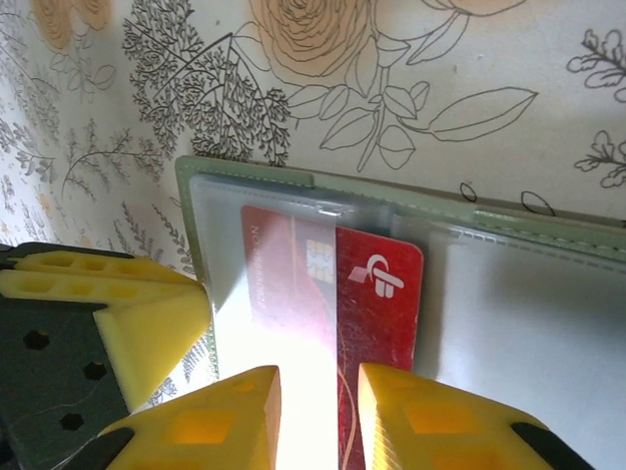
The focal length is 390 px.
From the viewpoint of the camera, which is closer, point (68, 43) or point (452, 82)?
point (452, 82)

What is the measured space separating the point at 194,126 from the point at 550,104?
106 mm

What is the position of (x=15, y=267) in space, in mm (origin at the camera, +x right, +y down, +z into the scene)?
(-98, 11, 128)

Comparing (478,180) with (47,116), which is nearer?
(478,180)

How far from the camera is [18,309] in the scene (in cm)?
10.3

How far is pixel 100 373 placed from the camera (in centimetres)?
11.5

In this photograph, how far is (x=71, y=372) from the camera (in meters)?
0.11

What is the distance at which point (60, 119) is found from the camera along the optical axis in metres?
0.20

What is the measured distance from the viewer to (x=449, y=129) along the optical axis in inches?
3.16

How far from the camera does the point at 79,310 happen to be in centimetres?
10.9

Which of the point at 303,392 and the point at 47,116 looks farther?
the point at 47,116

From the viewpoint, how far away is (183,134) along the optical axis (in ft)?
0.46

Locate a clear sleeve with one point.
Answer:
(282, 285)

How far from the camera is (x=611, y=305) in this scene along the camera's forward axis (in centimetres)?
7.1

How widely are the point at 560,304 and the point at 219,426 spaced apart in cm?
6.9

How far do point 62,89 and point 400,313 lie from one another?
19.5cm

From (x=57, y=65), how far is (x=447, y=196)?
7.69 inches

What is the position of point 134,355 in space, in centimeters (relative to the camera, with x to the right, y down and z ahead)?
(-5.4, 3.6, 11.7)
